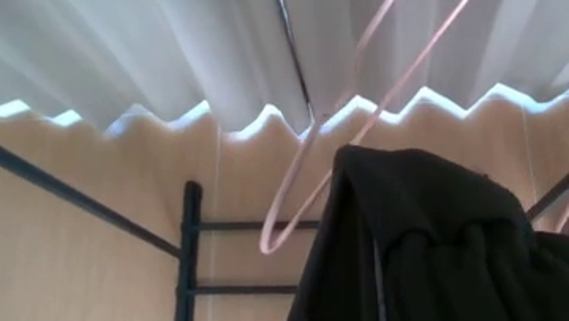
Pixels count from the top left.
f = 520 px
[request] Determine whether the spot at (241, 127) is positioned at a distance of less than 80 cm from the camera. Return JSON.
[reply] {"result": false}
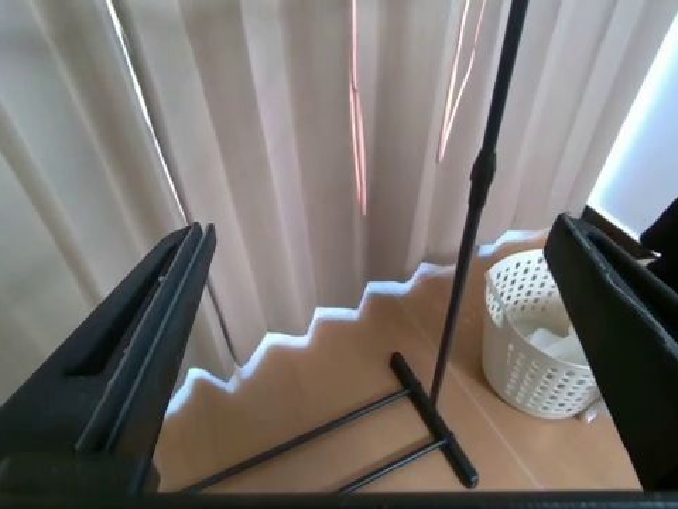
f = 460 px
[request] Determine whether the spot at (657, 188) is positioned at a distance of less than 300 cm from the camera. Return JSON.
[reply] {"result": true}
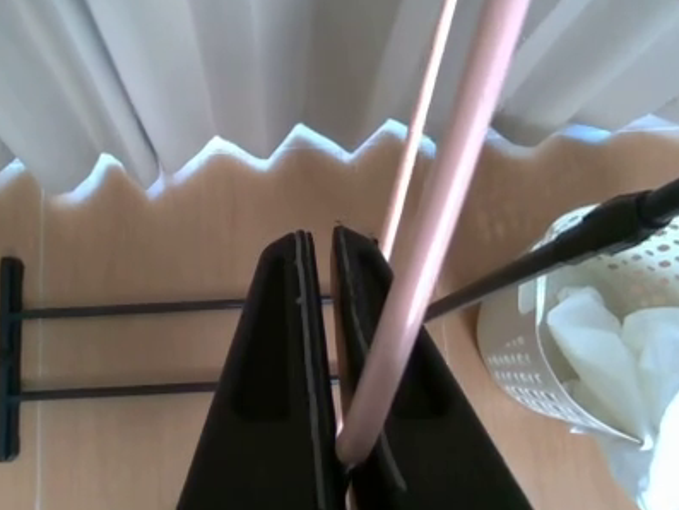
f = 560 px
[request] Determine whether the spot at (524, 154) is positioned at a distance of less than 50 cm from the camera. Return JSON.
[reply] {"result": false}
